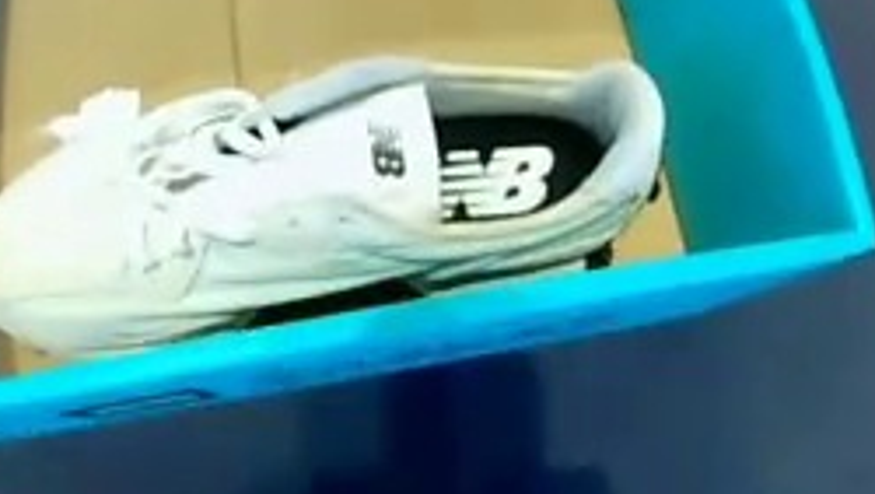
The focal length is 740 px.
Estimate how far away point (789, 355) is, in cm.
37.4
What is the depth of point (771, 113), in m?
0.27
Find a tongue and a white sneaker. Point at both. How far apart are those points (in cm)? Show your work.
Tongue: at (372, 148), depth: about 24.4 cm
White sneaker: at (201, 211), depth: about 23.8 cm
Gap across the image: about 6.2 cm
Depth gap = 24.4 - 23.8 = 0.6 cm
Total distance = sqrt(gap across the image^2 + depth gap^2) = sqrt(6.2^2 + 0.6^2) = 6.2 cm
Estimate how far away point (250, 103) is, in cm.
24.5
